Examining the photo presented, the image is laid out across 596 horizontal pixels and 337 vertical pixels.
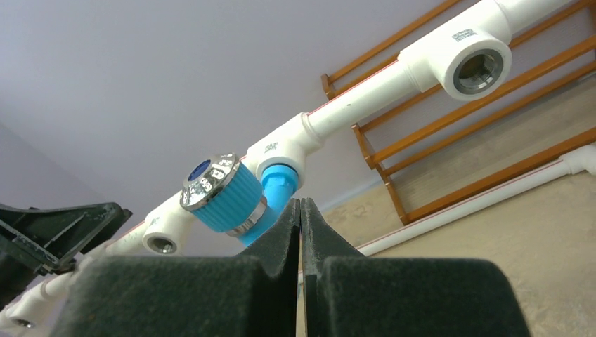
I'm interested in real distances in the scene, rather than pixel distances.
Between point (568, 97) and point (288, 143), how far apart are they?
0.644 m

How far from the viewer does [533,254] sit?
1.433 ft

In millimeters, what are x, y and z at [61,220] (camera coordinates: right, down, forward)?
(-268, 52, 334)

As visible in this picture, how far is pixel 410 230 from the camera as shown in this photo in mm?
575

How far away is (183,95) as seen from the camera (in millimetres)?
662

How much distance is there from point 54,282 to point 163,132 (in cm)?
39.8

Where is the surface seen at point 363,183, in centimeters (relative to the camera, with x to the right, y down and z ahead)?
(15.4, 2.6, 78.4)

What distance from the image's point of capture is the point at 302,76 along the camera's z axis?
627 millimetres

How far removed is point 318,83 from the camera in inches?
24.99

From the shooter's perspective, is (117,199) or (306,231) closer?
(306,231)

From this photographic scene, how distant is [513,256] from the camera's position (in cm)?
45.2

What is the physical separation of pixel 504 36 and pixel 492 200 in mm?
415

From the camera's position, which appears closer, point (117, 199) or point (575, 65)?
point (575, 65)

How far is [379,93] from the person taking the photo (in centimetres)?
21.9

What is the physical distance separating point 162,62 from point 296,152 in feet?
1.726

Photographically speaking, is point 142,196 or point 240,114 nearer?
point 240,114

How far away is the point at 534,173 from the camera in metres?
0.499

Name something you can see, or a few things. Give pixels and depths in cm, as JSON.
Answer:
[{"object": "silvery cap", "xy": [223, 192], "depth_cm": 14.8}]
